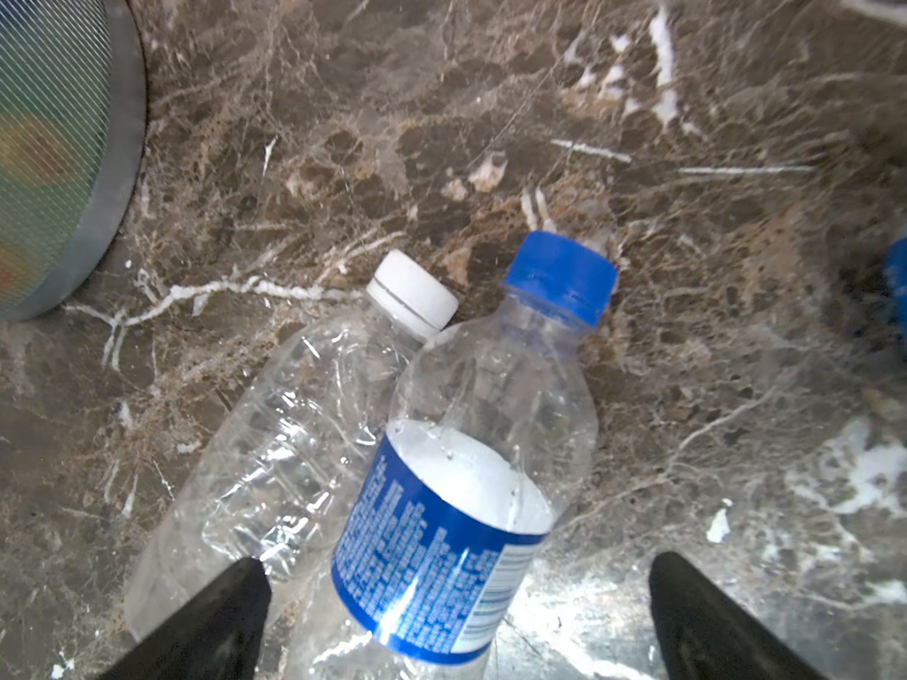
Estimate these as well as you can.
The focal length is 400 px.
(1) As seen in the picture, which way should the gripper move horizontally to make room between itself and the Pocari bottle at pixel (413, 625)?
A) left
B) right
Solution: B
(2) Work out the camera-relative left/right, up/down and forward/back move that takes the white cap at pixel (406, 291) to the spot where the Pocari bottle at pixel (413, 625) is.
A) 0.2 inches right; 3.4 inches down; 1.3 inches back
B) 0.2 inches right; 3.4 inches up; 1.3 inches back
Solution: A
